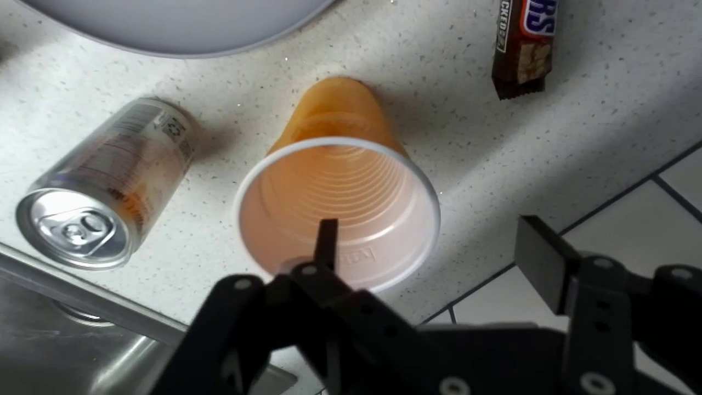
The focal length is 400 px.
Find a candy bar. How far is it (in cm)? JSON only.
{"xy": [523, 50], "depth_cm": 22.8}
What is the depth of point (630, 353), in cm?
7.6
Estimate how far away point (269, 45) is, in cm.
24.8
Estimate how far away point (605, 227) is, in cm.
31.5
